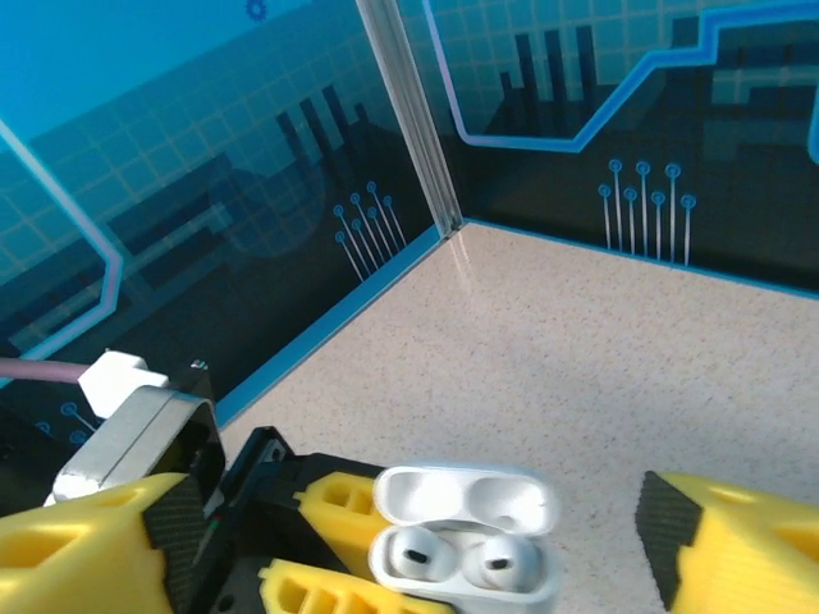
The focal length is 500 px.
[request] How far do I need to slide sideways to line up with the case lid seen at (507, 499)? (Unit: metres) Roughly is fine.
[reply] Right: 0.03 metres.
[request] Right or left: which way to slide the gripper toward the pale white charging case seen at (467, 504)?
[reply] Right.
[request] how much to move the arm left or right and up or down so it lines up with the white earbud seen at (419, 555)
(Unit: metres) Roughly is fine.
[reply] Right: 0.00 metres and down: 0.06 metres.
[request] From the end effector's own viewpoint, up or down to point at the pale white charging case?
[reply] Down.
